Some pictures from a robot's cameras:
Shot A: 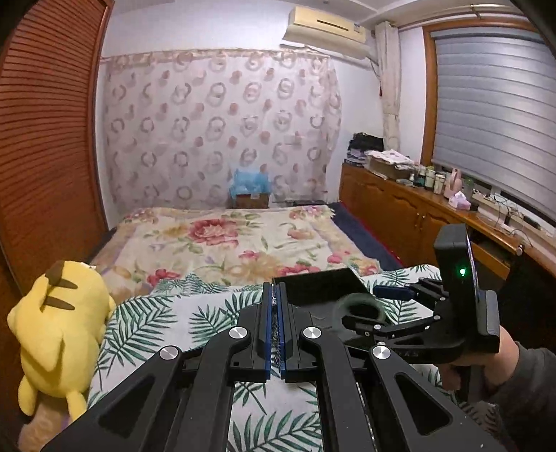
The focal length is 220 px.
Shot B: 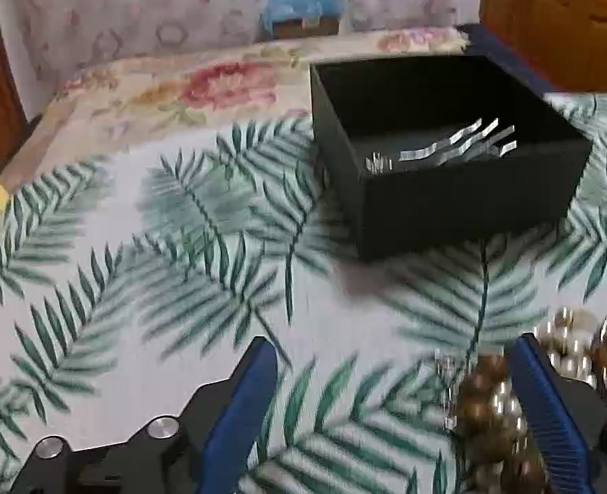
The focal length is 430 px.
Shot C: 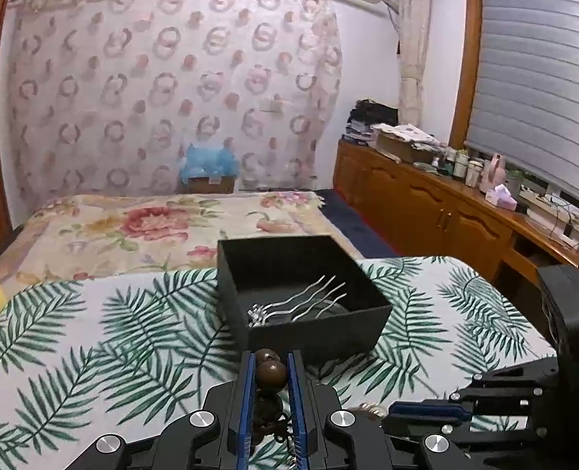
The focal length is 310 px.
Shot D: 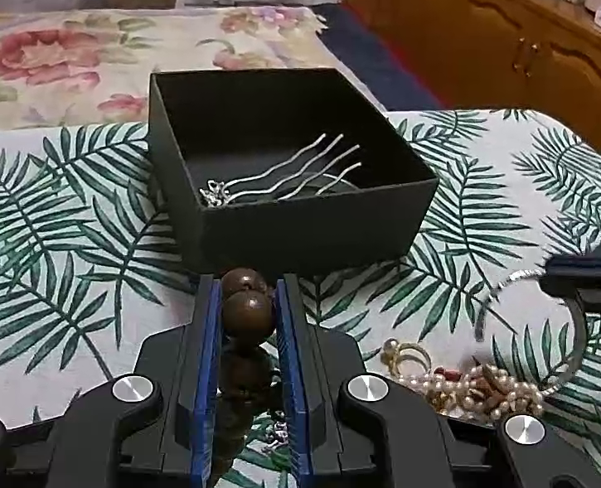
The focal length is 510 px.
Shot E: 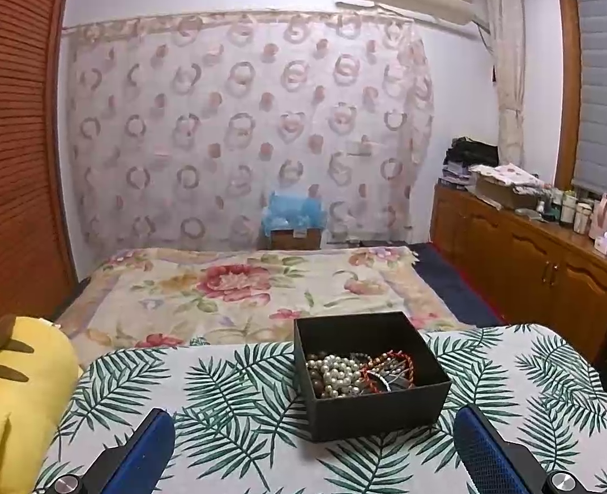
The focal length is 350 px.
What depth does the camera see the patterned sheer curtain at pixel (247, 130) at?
2.02 m
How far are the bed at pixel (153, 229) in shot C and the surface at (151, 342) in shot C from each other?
0.91 m
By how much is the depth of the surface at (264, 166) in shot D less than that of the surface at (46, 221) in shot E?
0.65 m
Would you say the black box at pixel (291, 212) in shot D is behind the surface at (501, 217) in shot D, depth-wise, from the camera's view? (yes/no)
no
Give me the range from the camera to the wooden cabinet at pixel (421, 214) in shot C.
1.60 m
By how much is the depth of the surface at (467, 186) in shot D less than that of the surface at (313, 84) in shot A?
1.47 m
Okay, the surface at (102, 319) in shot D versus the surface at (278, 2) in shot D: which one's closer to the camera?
the surface at (102, 319) in shot D
